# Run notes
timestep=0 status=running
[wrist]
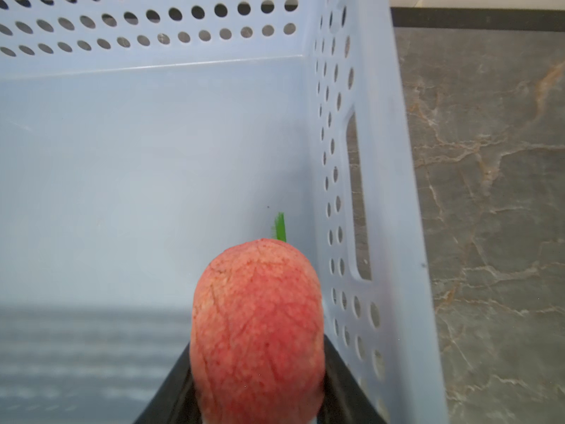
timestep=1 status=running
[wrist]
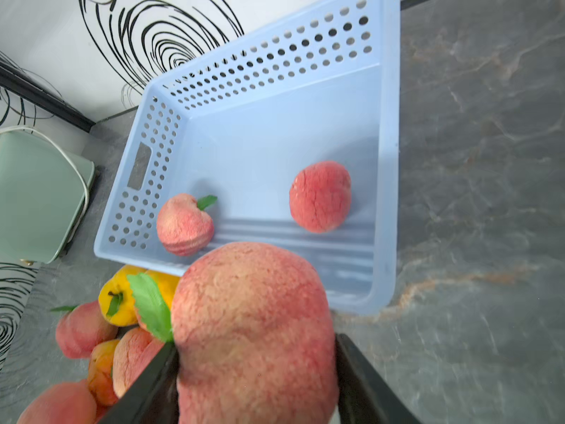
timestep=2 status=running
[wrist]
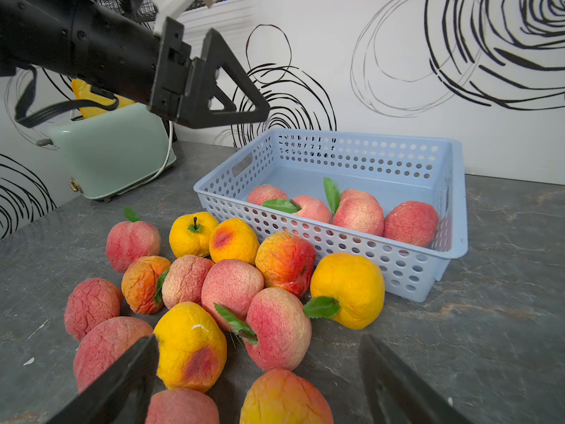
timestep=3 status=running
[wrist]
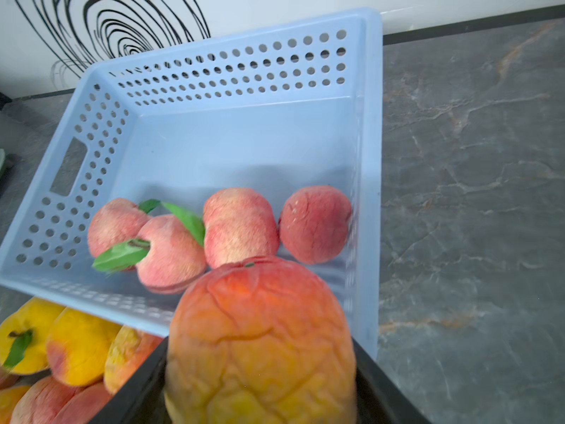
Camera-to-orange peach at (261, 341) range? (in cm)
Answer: 6.2 cm
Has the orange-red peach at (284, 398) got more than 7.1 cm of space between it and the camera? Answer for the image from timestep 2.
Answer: yes
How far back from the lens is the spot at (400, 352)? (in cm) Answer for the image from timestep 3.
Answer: 19.2 cm
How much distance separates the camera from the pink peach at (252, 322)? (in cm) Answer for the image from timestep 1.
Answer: 7.5 cm
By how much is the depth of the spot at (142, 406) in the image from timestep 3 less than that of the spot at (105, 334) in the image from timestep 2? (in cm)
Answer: 13.6 cm
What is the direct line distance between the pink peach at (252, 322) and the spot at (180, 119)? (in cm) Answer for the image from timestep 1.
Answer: 39.7 cm
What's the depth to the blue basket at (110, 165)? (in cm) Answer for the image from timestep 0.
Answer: 15.9 cm
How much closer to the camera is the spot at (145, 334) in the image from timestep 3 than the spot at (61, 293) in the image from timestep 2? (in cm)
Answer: 15.3 cm
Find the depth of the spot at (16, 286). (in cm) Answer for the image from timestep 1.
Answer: 53.3 cm
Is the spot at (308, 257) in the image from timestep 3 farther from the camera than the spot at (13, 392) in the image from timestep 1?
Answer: no
